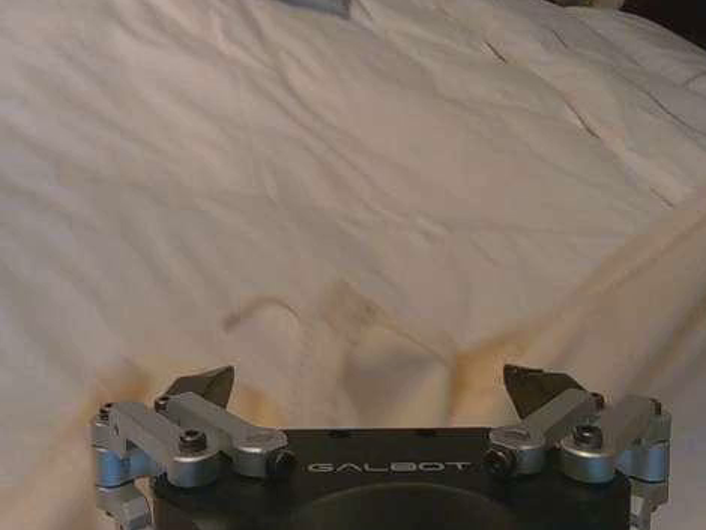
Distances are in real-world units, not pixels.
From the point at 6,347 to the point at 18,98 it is 26 cm.
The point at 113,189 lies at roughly 43 cm from the camera.
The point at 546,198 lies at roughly 70 cm from the camera.
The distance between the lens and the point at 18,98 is 47 cm.
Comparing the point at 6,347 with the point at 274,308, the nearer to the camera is the point at 6,347.
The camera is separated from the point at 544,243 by 61 cm.
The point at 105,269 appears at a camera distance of 37 cm.
